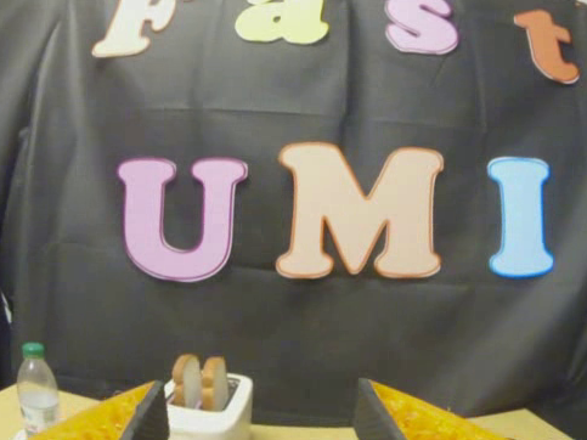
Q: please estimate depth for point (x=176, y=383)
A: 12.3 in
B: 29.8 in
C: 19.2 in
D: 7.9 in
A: C
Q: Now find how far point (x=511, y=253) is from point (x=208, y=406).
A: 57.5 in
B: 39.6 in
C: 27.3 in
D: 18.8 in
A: C
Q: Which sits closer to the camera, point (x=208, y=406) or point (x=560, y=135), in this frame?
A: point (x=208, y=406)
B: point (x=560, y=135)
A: A
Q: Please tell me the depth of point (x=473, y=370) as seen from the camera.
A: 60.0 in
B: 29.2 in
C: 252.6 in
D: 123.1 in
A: B
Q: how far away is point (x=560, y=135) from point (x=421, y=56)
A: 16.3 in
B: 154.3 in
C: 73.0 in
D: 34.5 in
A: A
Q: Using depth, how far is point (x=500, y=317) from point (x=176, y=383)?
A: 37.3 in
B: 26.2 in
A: B
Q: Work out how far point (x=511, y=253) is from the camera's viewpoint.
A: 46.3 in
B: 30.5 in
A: B
